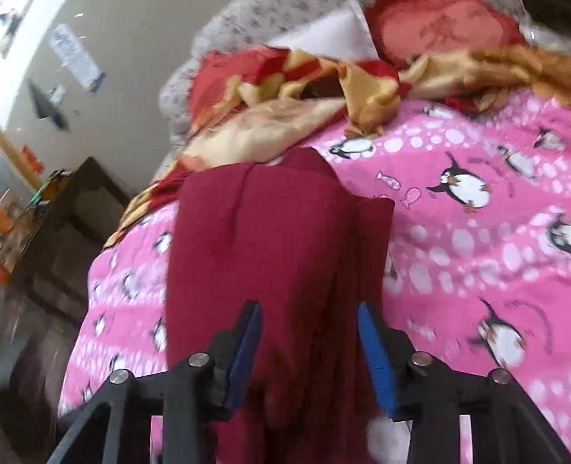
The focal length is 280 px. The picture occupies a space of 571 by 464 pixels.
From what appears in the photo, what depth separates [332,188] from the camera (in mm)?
172

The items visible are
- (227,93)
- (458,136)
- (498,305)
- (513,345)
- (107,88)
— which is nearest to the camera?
(513,345)

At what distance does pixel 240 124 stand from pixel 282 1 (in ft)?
1.973

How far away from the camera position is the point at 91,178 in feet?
4.929

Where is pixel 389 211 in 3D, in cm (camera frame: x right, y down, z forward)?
(7.7, -1.6, 19.6)

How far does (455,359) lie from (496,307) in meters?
0.055

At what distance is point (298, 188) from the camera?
18.1 cm

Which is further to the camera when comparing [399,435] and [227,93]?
[227,93]

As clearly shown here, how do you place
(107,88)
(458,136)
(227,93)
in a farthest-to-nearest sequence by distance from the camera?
(107,88)
(227,93)
(458,136)

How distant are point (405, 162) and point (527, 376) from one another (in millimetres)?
203

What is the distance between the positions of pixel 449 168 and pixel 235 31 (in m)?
0.814

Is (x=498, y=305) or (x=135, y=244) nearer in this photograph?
(x=498, y=305)

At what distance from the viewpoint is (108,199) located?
171.0cm

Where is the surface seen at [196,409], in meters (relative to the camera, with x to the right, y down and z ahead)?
(-0.024, 0.045, 0.058)

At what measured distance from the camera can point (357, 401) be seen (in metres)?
0.150

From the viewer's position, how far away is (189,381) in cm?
6.8

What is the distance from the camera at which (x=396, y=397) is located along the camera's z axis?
62 millimetres

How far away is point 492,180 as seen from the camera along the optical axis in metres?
0.177

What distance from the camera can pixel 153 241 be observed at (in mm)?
396

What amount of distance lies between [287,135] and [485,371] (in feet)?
1.032

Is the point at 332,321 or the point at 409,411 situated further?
the point at 332,321

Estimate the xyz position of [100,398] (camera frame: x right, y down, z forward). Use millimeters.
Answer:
(-57, 49, 58)

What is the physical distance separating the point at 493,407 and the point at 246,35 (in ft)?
3.068
